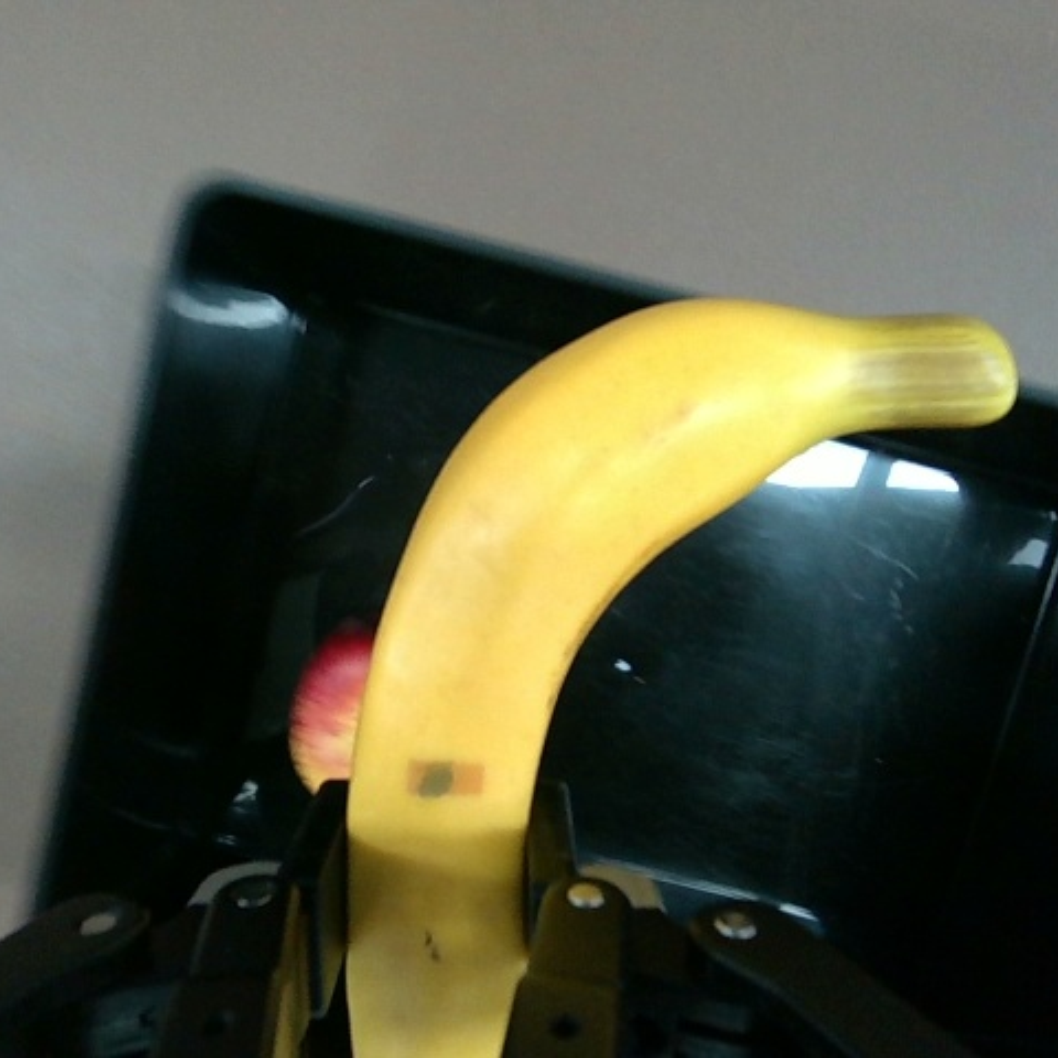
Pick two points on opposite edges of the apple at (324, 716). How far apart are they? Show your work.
True size ~ 5.3 cm
Edges: (311, 790), (342, 625)
Size in the image = sqrt((342 - 311)**2 + (790 - 625)**2) = 168 px
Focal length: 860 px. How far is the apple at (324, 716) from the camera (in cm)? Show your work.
Distance from the camera = focal length * true size / size in the image = 860 * 5.3 / 168 = 27.1 cm
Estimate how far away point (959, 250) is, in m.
0.314
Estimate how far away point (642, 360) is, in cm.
13.4
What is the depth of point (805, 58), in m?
0.309
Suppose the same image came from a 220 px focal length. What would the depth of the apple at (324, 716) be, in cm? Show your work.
Distance from the camera = focal length * true size / size in the image = 220 * 5.3 / 168 = 6.9 cm
